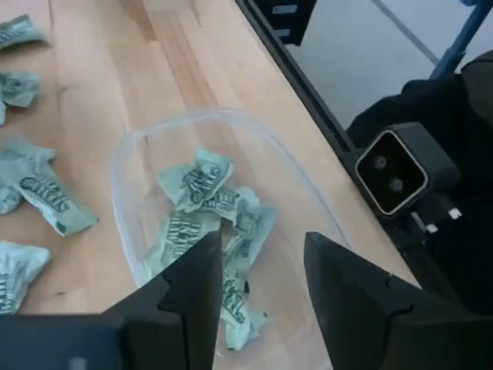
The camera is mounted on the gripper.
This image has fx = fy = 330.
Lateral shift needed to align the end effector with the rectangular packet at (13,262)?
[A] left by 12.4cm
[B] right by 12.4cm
A
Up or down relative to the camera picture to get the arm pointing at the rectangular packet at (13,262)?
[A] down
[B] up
A
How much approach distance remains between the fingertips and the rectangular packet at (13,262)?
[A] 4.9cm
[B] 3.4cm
A
